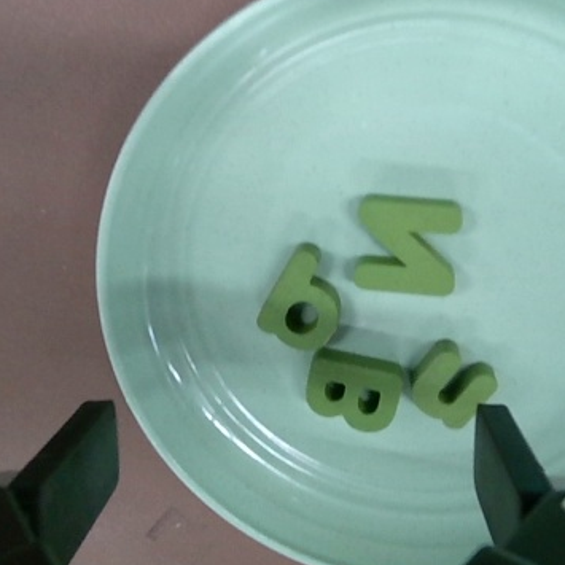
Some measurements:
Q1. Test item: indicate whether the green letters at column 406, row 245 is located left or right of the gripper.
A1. Right

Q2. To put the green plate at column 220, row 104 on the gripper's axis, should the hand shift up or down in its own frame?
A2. Up

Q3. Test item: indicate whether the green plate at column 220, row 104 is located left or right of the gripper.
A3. Left

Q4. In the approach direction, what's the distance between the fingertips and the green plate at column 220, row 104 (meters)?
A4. 0.028 meters

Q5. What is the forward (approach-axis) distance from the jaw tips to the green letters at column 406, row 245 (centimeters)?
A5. 3.0 centimeters

